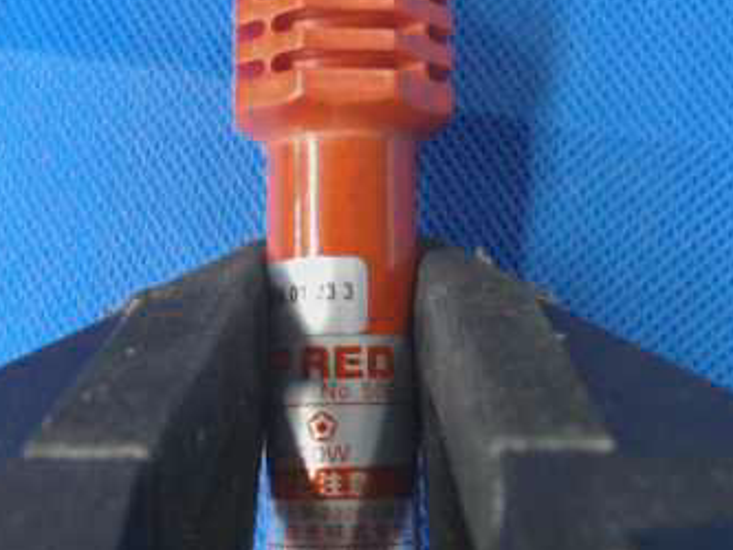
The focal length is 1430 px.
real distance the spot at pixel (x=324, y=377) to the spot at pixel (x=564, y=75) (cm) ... 4
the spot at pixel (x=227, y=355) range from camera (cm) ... 12
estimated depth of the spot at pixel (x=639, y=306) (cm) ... 16
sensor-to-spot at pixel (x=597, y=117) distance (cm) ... 16
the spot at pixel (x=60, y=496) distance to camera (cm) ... 8
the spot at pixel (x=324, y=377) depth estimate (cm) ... 15
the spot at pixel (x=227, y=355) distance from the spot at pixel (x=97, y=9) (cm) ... 7
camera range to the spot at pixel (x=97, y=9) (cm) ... 17
